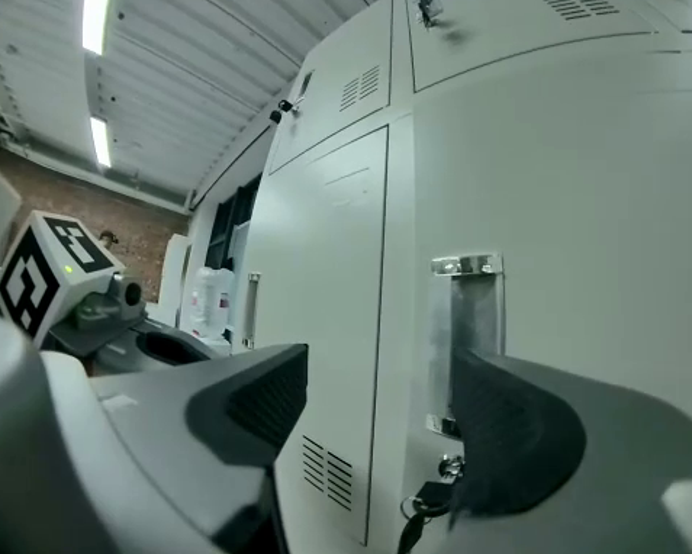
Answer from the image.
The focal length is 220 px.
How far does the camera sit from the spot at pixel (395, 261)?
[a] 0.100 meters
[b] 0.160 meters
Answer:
[b]
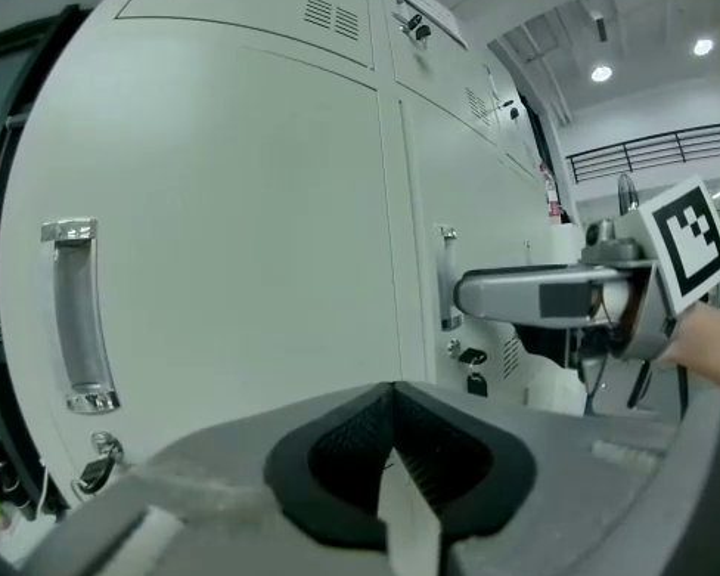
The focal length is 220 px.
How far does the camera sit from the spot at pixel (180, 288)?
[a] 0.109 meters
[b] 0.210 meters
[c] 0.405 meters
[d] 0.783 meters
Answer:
[a]
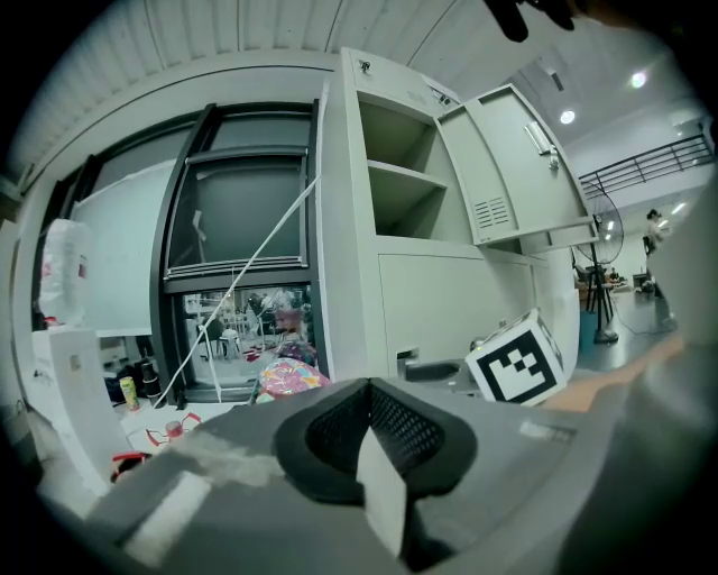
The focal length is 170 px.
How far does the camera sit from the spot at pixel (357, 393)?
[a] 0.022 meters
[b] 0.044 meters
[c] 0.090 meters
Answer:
[c]
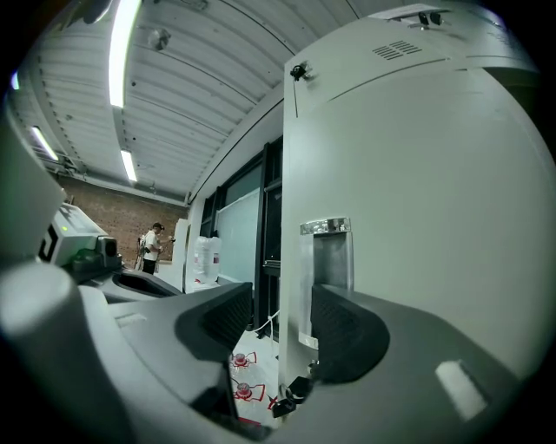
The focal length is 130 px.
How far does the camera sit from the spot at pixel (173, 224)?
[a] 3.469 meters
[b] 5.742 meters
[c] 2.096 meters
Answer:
[a]
